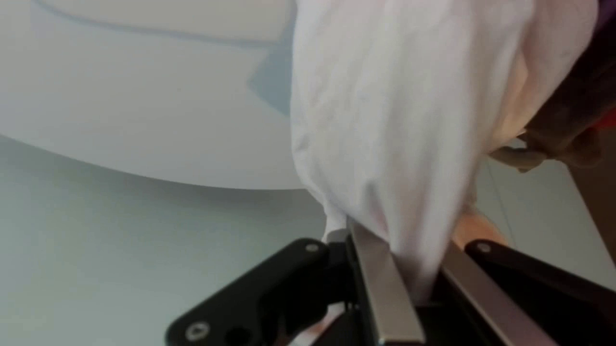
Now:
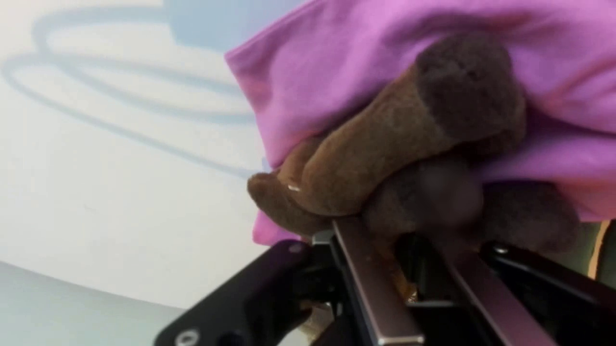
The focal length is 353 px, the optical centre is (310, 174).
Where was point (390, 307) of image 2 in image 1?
on the gripper
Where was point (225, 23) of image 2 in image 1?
out of view
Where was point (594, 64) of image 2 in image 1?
out of view
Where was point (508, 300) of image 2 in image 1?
on the gripper
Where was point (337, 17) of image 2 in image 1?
out of view
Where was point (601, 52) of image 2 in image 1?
out of view
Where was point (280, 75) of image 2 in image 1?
out of view
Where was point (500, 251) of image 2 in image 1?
on the gripper
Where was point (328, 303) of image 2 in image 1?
on the gripper
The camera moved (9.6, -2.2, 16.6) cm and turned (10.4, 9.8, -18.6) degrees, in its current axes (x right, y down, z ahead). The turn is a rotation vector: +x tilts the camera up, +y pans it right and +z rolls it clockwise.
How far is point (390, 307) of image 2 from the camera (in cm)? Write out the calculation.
In image 1: it moves with the camera, so can't triangulate
Depth ≈ 8.1 cm
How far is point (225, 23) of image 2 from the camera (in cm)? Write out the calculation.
In image 1: out of view, so can't triangulate
Depth ≈ 15.7 cm
